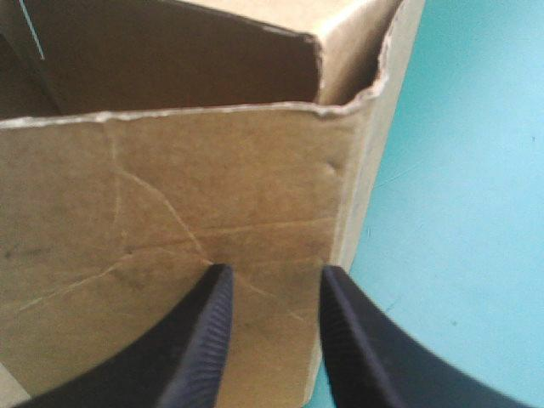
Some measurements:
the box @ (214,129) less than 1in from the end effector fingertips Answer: Nope
